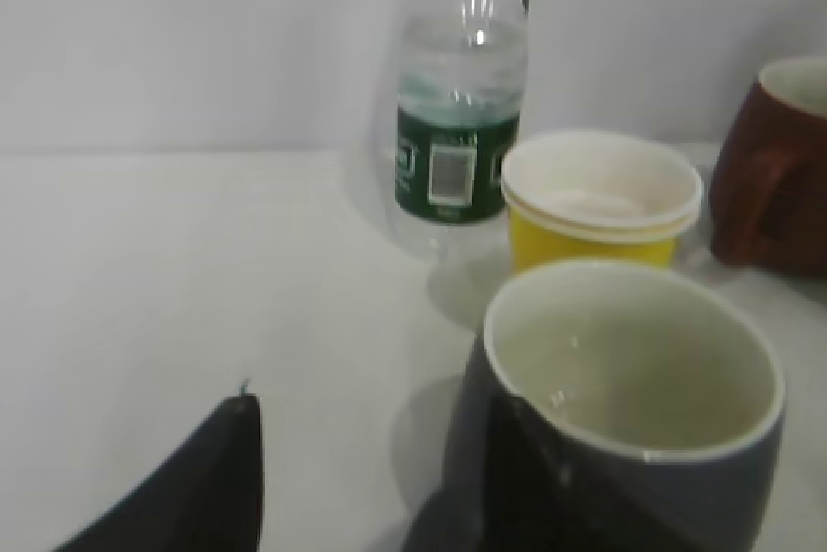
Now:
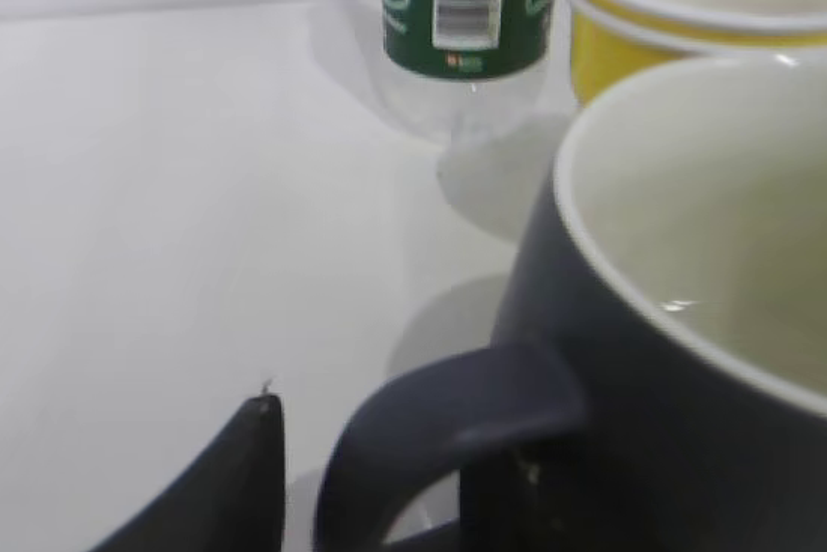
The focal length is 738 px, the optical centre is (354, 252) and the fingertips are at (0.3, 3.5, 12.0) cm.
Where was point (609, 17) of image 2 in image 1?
[523, 210]
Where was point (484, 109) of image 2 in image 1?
[462, 242]
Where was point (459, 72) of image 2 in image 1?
[445, 218]
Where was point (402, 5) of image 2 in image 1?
[408, 174]
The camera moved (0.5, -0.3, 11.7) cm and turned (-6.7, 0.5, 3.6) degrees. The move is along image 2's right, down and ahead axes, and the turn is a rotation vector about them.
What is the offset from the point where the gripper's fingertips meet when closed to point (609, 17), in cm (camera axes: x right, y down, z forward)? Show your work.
In image 1: (523, 210)
Lens distortion: small
Corrected for the turn = (523, 210) rotated by (6.7, -0.5, -3.6) degrees = (513, 112)
Disparity in x = 513 - 609 = -96 px
Pixels from centre = 513 - 354 = 159 px
Depth = (focal length × move right - pixels from centre × move ahead) / disparity = (738 × 0.5 - 159 × 11.7) / (-96) = (369 - 1860.3) / (-96) = -1491.3 / (-96) = 15.5 cm
Right of the camera = (x - centre x) × depth / focal length = (609 - 354) × 15.5 / 738 = 5.4 cm
Down from the camera = (y - centre y) × depth / focal length = (17 - 252) × 15.5 / 738 = -4.9 cm
Offset = (right, down, depth) - fingertips = (5.4, -4.9, 15.5) - (0.3, 3.5, 12.0) = (5.1, -8.4, 3.5) cm
If I closed now, would that point be between the fingertips? no
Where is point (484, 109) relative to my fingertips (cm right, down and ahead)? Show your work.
In image 1: (462, 242)
Lens distortion: small
Corrected for the turn = (462, 242) rotated by (6.7, -0.5, -3.6) degrees = (453, 149)
Disparity in y = 149 - 109 = 40 px
Pixels from centre = 149 - 252 = -103 px
Depth = (focal length × move down - pixels from centre × move ahead) / disparity = (738 × (-0.3) - (-103) × 11.7) / 40 = (-221.4 - (-1205.1)) / 40 = 983.7 / 40 = 24.6 cm
Right of the camera = (x - centre x) × depth / focal length = (484 - 354) × 24.6 / 738 = 4.3 cm
Down from the camera = (y - centre y) × depth / focal length = (109 - 252) × 24.6 / 738 = -4.8 cm
Offset = (right, down, depth) - fingertips = (4.3, -4.8, 24.6) - (0.3, 3.5, 12.0) = (4.0, -8.3, 12.6) cm
If I closed now, would that point be between the fingertips? no
